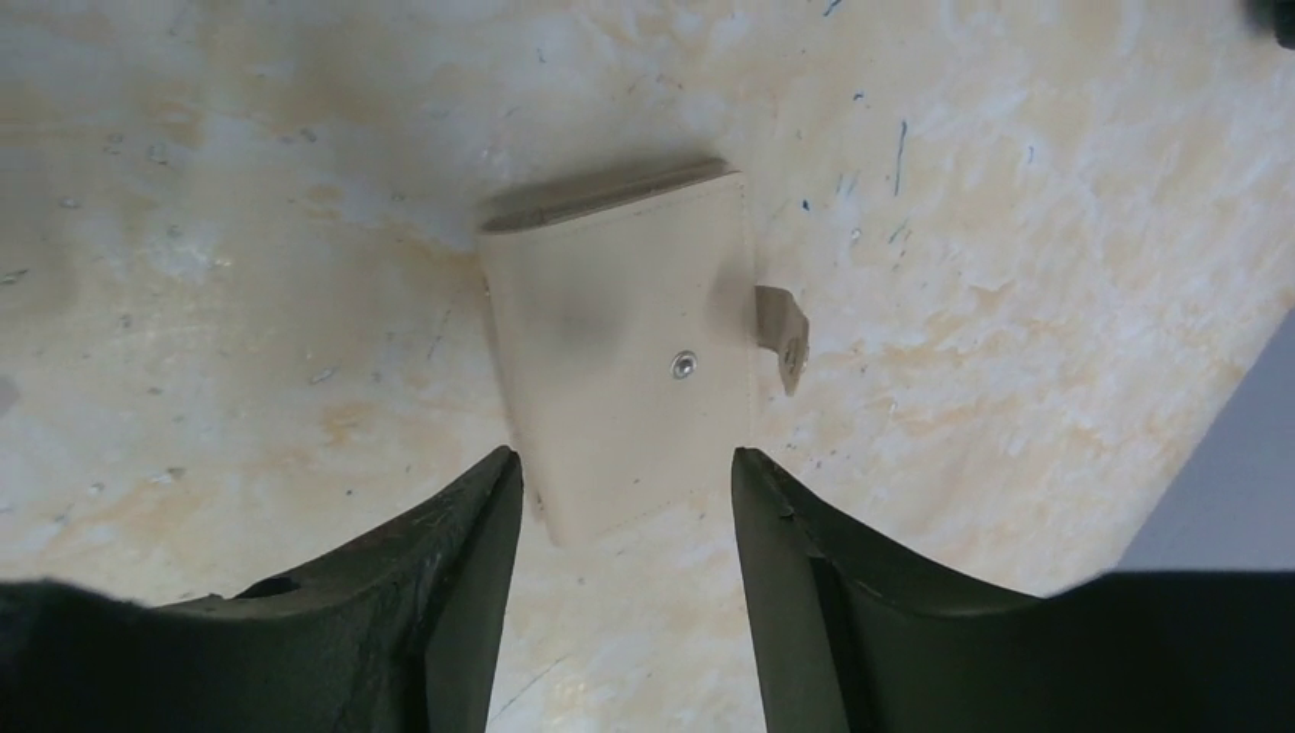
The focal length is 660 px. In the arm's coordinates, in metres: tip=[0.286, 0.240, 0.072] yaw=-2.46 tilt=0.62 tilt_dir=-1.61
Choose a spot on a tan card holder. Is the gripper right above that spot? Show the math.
Tan card holder: at (636, 316)
Going straight down, the gripper lands at: (559, 378)
Error right in the picture ~ 0.024 m
Error up in the picture ~ 0.015 m
Picture right, in the arm's axes = (cos(yaw), sin(yaw)) = (cos(-2.46), sin(-2.46)) = (-0.777, -0.630)
Picture up, in the arm's axes = (-sin(yaw), cos(yaw)) = (0.630, -0.777)
Move = error right * picture right + error up * picture up = 0.024 * (-0.777, -0.630) + 0.015 * (0.630, -0.777) = (-0.009, -0.027) m
Target = tip + move = (0.286, 0.240) + (-0.009, -0.027) = (0.277, 0.213) m
Distance to move = sqrt((-0.009)**2 + (-0.027)**2) = 0.028 m
Lined up (within 0.02 m)? 0.028 >= 0.02, so no
